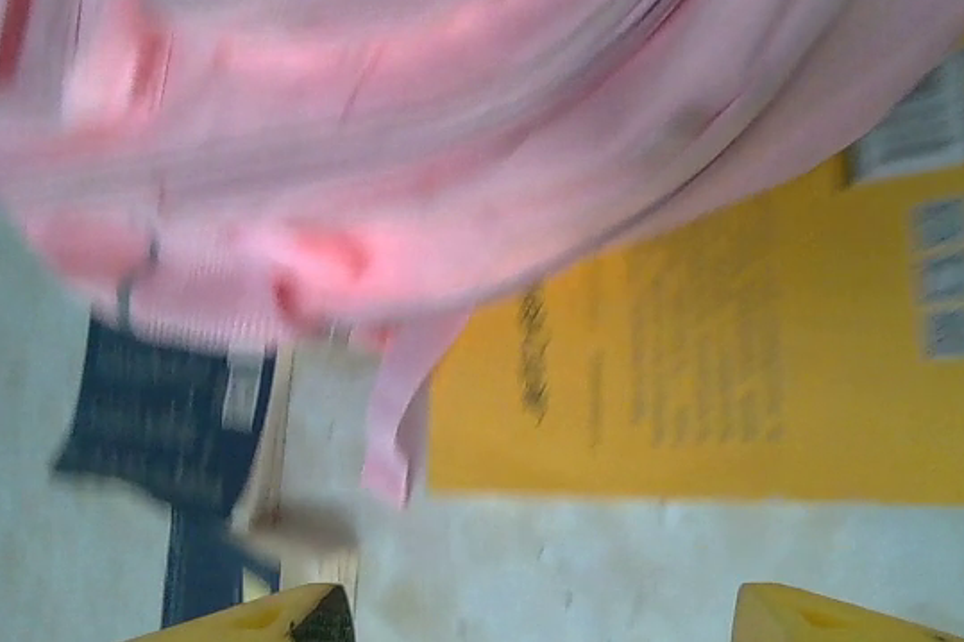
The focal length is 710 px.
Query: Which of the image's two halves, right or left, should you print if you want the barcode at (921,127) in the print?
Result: right
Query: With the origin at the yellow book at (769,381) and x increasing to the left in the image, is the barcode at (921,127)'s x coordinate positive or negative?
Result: negative
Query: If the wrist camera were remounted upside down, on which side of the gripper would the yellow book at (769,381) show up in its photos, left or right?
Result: left
